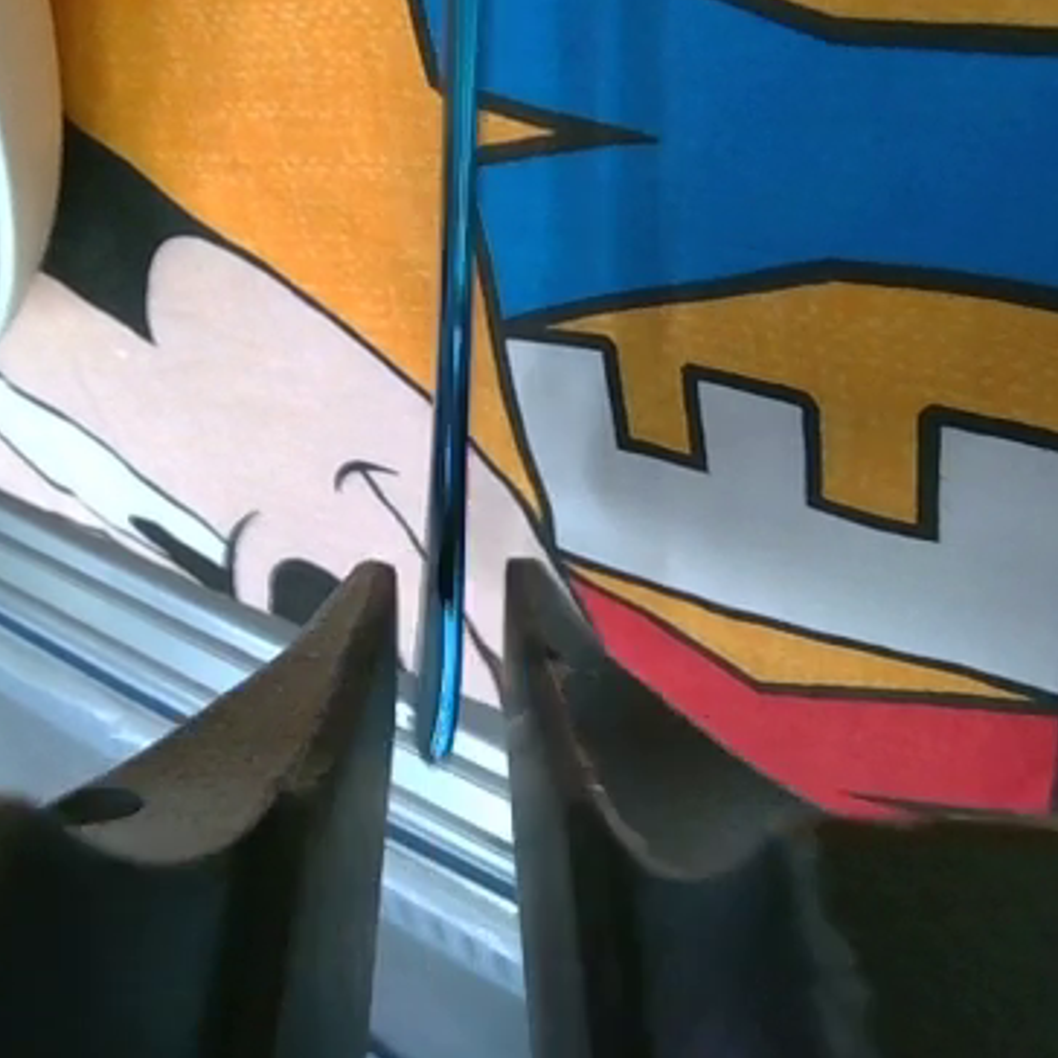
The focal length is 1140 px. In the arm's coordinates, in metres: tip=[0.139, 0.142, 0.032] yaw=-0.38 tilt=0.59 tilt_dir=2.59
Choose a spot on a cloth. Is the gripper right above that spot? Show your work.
Cloth: at (946, 312)
Spot straight below the gripper: (537, 470)
Error right in the image ~ 0.045 m
Error up in the image ~ 0.050 m
Image right, in the arm's axes = (cos(yaw), sin(yaw)) = (cos(-0.38), sin(-0.38)) = (0.929, -0.371)
Image up, in the arm's axes = (-sin(yaw), cos(yaw)) = (0.371, 0.929)
Move = error right * image right + error up * image up = 0.045 * (0.929, -0.371) + 0.050 * (0.371, 0.929) = (0.060, 0.030) m
Goal = tip + move = (0.139, 0.142) + (0.060, 0.030) = (0.199, 0.172) m
Length of the move = sqrt(0.060**2 + 0.030**2) = 0.067 m
Lined up (within 0.02 m)? 0.067 >= 0.02, so no
